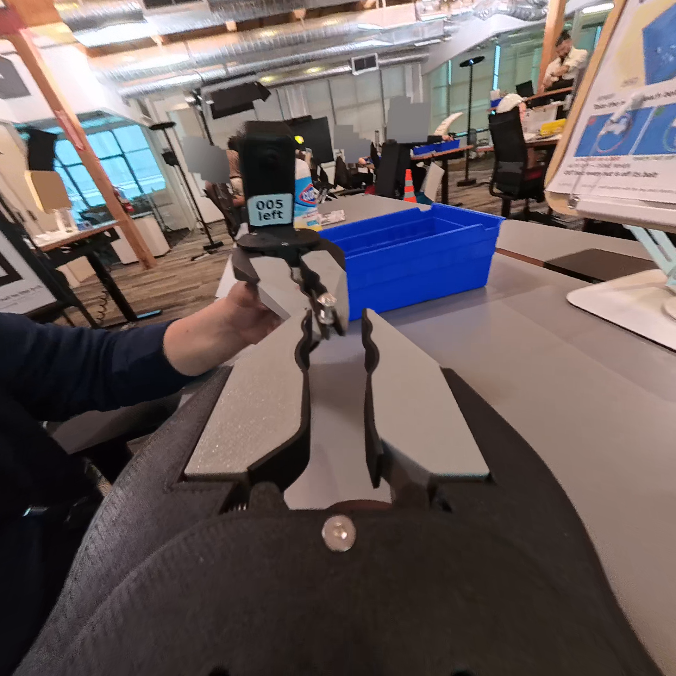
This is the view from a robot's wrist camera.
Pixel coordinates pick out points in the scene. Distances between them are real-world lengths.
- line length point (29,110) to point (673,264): 6803mm.
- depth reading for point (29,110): 4028mm.
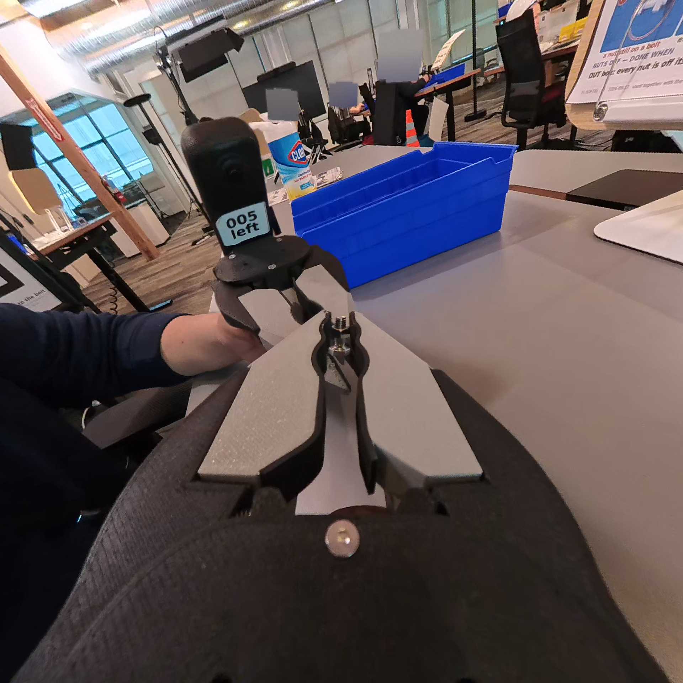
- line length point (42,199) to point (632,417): 2757mm.
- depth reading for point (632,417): 183mm.
